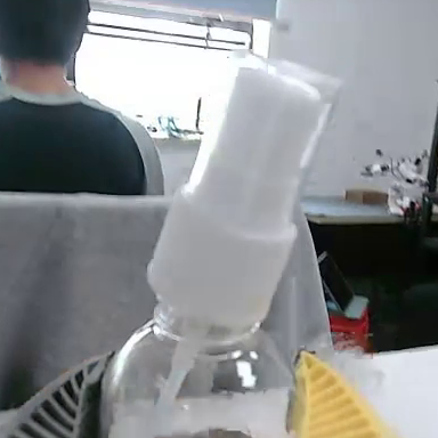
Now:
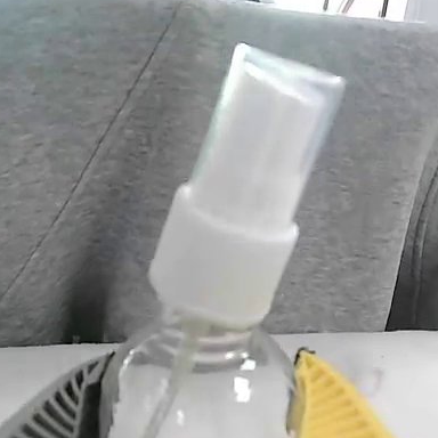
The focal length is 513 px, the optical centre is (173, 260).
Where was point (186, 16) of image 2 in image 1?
[66, 213]
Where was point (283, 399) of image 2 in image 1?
moved
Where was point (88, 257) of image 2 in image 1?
[14, 352]
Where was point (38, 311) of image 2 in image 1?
out of view
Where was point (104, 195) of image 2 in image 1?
[23, 313]
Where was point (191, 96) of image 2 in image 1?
[72, 253]
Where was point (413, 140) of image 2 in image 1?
hidden
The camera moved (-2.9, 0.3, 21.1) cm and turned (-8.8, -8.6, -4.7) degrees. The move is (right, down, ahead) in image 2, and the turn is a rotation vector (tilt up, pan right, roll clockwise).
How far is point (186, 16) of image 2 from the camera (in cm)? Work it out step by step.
Match in image 1: (66, 213)
Lens distortion: small
Corrected for the turn = (66, 213) rotated by (8.8, 8.6, 4.7) degrees = (150, 128)
Parallax in y = 128 - 16 = 112 px
Pixels from centre = 128 - 260 = -132 px
Depth = (focal length · move down - pixels from centre · move ahead) / parallax = (513 · 0.3 - (-132) · 21.1) / 112 = (153.9 - (-2785.2)) / 112 = 2939.1 / 112 = 26.2 cm
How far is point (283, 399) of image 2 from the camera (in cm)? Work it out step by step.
Match in image 1: it moved, so can't triangulate
Estimated depth ≈ 10.1 cm
